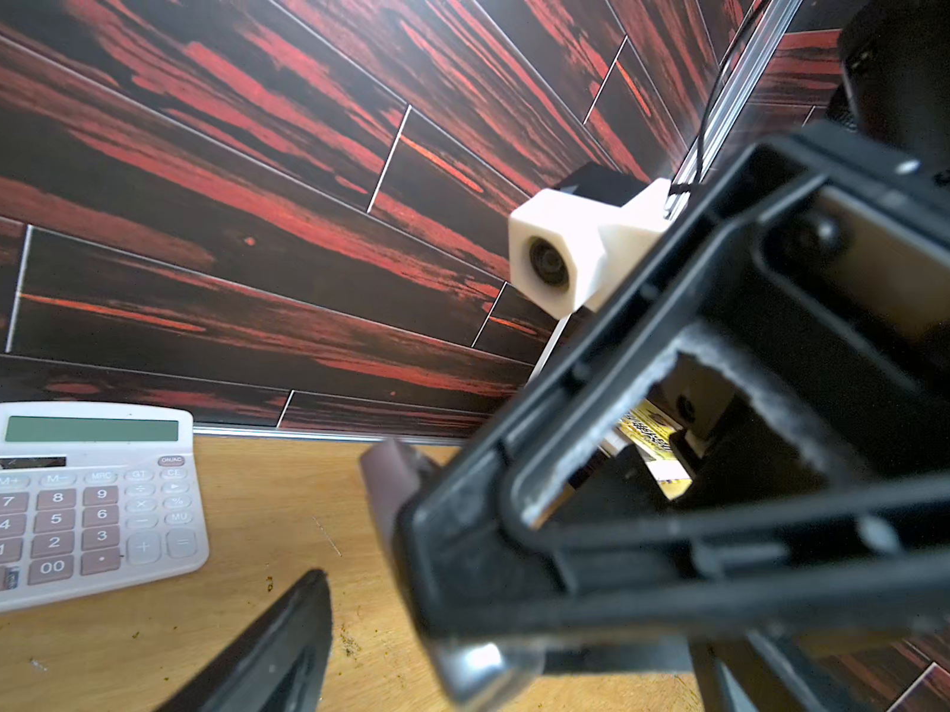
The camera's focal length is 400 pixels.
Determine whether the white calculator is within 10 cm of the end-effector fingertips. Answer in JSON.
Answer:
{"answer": false}
